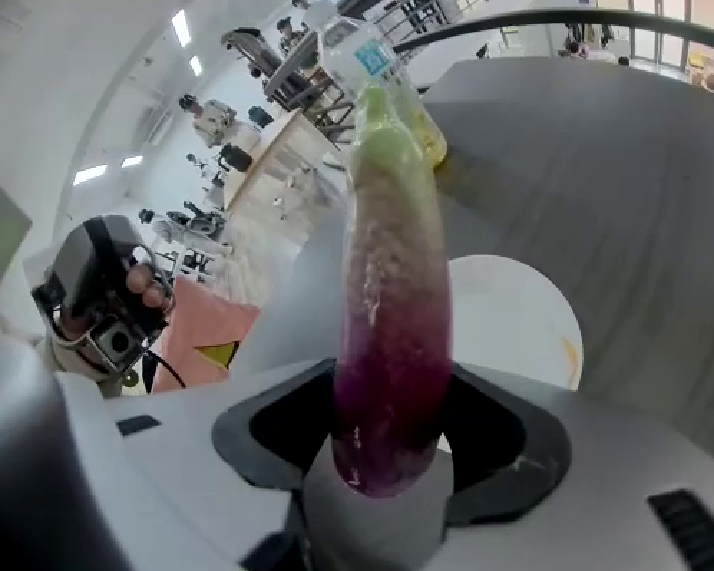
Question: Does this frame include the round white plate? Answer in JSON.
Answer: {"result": true}

